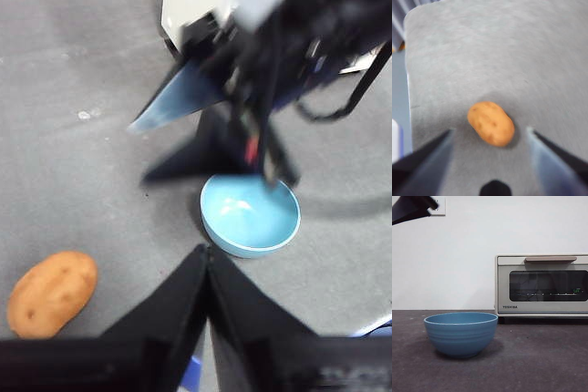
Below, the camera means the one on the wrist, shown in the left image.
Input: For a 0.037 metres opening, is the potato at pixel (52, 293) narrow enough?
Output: no
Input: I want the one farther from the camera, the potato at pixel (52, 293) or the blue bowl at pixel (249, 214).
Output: the blue bowl
